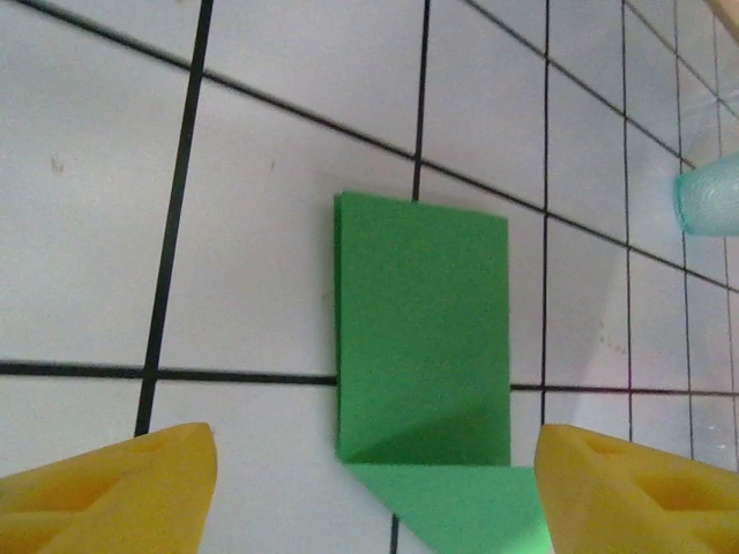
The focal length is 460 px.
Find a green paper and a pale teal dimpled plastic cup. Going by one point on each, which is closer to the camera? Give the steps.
Green paper: at (422, 270), depth ≈ 20.0 cm
Pale teal dimpled plastic cup: at (707, 191), depth ≈ 35.3 cm
Compare the depths: 20.0 < 35.3
Closer to the camera: green paper
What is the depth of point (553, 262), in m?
0.265
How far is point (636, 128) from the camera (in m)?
0.348
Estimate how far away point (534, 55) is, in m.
0.273
